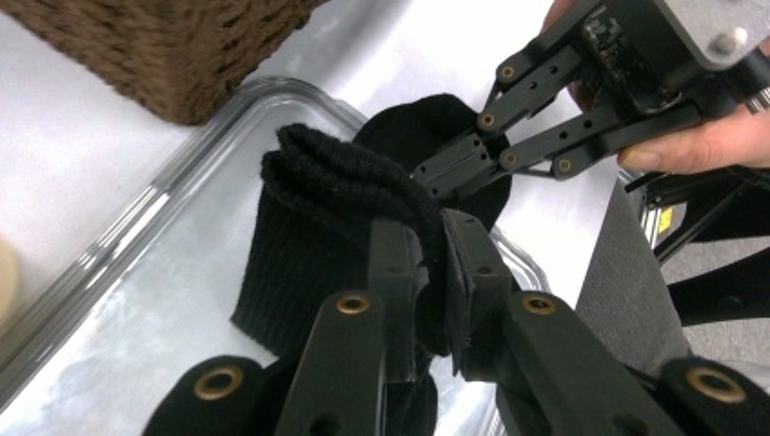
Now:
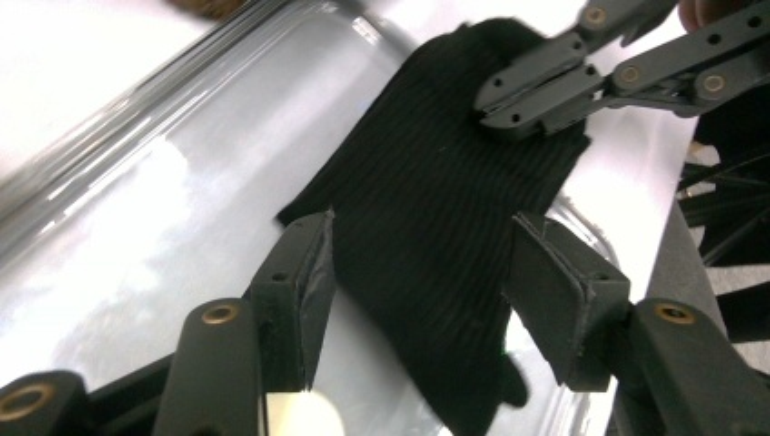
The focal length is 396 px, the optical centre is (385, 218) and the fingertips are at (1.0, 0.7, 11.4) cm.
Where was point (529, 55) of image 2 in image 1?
[444, 148]
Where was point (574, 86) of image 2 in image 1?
[474, 168]
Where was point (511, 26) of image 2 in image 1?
[443, 101]
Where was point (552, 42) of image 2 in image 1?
[459, 141]
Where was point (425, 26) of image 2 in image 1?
[374, 97]
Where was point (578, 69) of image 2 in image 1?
[476, 157]
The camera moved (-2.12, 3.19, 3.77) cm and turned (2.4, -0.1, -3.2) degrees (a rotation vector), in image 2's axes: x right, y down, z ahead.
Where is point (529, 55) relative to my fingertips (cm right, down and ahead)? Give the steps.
In image 1: (444, 148)
Lens distortion: small
With the camera's turn undone = (444, 148) rotated by (-2.4, 0.1, 3.2) degrees = (448, 168)
Disparity in y = 168 - 55 = 113 px
Pixels from centre = 168 - 218 = -50 px
Depth = (focal length * move down - pixels from centre * move ahead) / disparity = (396 * 3.19 - (-50) * 3.77) / 113 = (1263.24 - (-188.5)) / 113 = 1451.74 / 113 = 12.8 cm
Right of the camera = (x - centre x) * depth / focal length = (529 - 385) * 12.8 / 396 = 4.7 cm
Down from the camera = (y - centre y) * depth / focal length = (55 - 218) * 12.8 / 396 = -5.3 cm
Offset = (right, down, depth) - fingertips = (4.7, -5.3, 12.8) - (1.0, 0.7, 11.4) = (3.7, -6.0, 1.4) cm
Between the fingers? no
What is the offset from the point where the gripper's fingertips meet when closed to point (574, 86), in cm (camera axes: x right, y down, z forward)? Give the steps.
In image 1: (474, 168)
Lens distortion: small
With the camera's turn undone = (474, 168) rotated by (-2.4, 0.1, 3.2) degrees = (477, 190)
Disparity in y = 190 - 86 = 104 px
Pixels from centre = 190 - 218 = -28 px
Depth = (focal length * move down - pixels from centre * move ahead) / disparity = (396 * 3.19 - (-28) * 3.77) / 104 = (1263.24 - (-105.56)) / 104 = 1368.8 / 104 = 13.2 cm
Right of the camera = (x - centre x) * depth / focal length = (574 - 385) * 13.2 / 396 = 6.3 cm
Down from the camera = (y - centre y) * depth / focal length = (86 - 218) * 13.2 / 396 = -4.4 cm
Offset = (right, down, depth) - fingertips = (6.3, -4.4, 13.2) - (1.0, 0.7, 11.4) = (5.3, -5.1, 1.8) cm
Between the fingers? no
